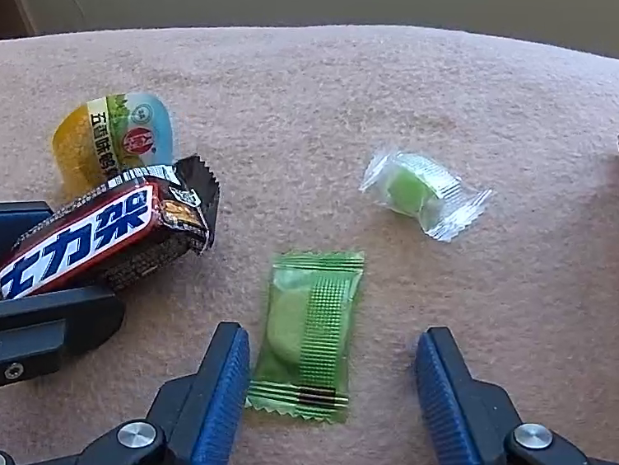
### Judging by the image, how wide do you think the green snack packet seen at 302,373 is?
About 2.1 cm

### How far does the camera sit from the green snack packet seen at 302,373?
About 12.0 cm

